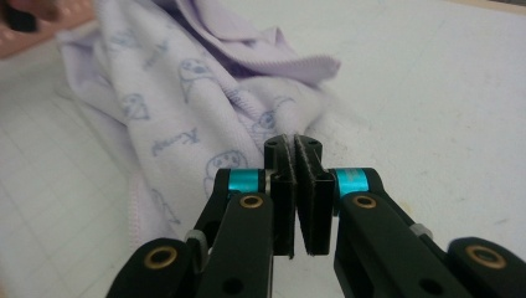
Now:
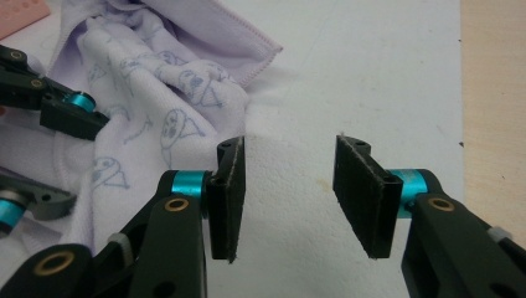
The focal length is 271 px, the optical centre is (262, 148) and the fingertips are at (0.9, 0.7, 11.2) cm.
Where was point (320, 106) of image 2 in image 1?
[411, 132]
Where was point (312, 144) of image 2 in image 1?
[399, 167]
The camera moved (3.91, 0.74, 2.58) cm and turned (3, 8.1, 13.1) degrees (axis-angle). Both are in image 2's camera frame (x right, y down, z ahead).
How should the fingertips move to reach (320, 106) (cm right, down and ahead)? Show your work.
Match in image 1: (411, 132)
Lens distortion: small
Without the rotation = (411, 132) rotated by (-3, -8.1, -13.1) degrees = (359, 120)
Parallax in x = 359 − 320 = 39 px
Pixels from centre = 359 − 262 = 97 px
Depth = (focal length × move right − pixels from centre × move ahead) / parallax = (271 × 3.91 − 97 × 2.58) / 39 = (1059.61 − 250.26) / 39 = 809.35 / 39 = 20.8 cm
Right of the camera = (x − centre x) × depth / focal length = (320 − 262) × 20.8 / 271 = 4.5 cm
Down from the camera = (y − centre y) × depth / focal length = (106 − 148) × 20.8 / 271 = -3.2 cm
Offset = (right, down, depth) − fingertips = (4.5, -3.2, 20.8) − (0.9, 0.7, 11.2) = (3.6, -3.9, 9.6) cm
Between the fingers? no
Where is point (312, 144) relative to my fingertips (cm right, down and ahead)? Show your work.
Match in image 1: (399, 167)
Lens distortion: small
Without the rotation = (399, 167) rotated by (-3, -8.1, -13.1) degrees = (357, 154)
Parallax in x = 357 − 312 = 45 px
Pixels from centre = 357 − 262 = 95 px
Depth = (focal length × move right − pixels from centre × move ahead) / parallax = (271 × 3.91 − 95 × 2.58) / 45 = (1059.61 − 245.1) / 45 = 814.51 / 45 = 18.1 cm
Right of the camera = (x − centre x) × depth / focal length = (312 − 262) × 18.1 / 271 = 3.3 cm
Down from the camera = (y − centre y) × depth / focal length = (144 − 148) × 18.1 / 271 = -0.3 cm
Offset = (right, down, depth) − fingertips = (3.3, -0.3, 18.1) − (0.9, 0.7, 11.2) = (2.4, -1.0, 6.9) cm
Between the fingers? no
